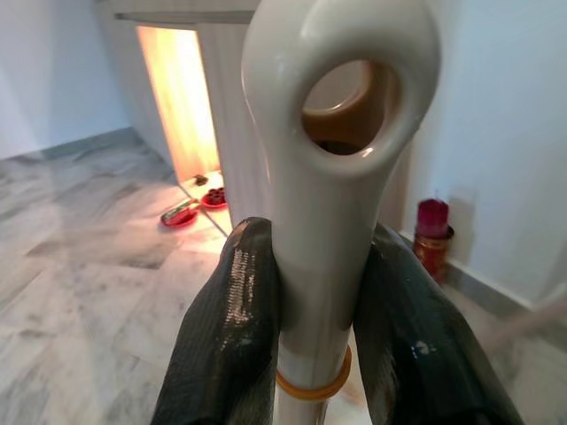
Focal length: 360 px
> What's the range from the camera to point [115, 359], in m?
0.997 meters.
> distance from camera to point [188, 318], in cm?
6.5 centimeters.
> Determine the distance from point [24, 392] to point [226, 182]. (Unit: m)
0.789 meters.
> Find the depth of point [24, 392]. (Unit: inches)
37.1 inches.
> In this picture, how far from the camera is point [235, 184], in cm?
114.0 centimeters.
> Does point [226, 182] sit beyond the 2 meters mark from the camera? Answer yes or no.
No.
